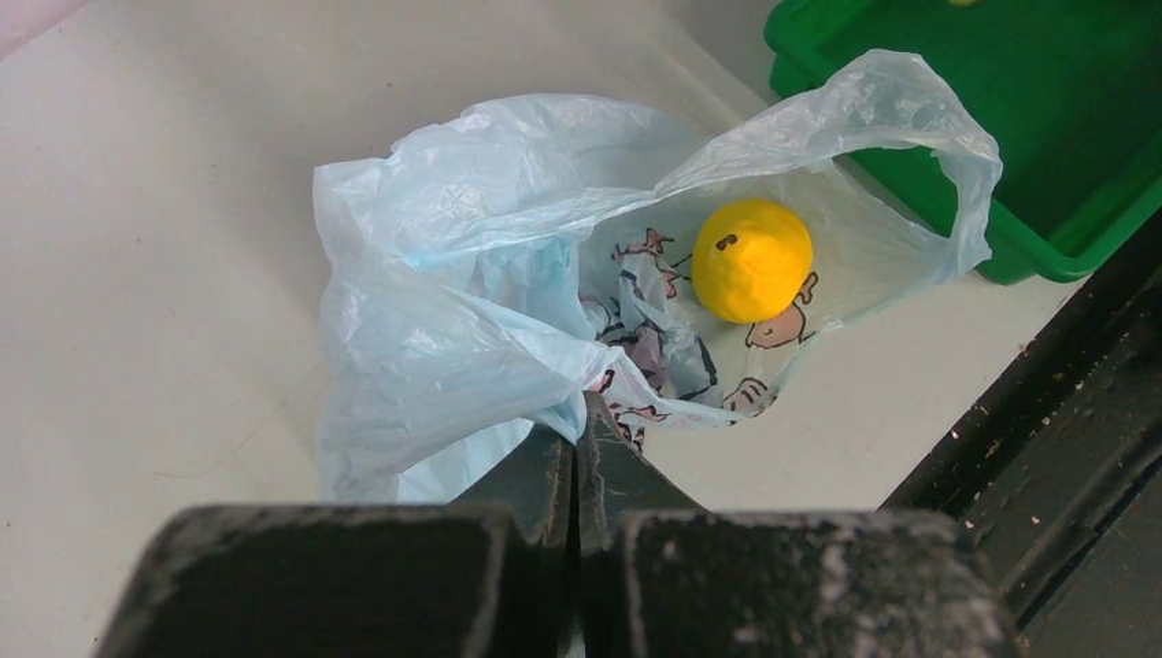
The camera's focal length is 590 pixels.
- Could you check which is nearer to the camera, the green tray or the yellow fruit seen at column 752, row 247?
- The yellow fruit.
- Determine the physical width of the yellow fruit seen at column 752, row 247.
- ~7.1 centimetres.
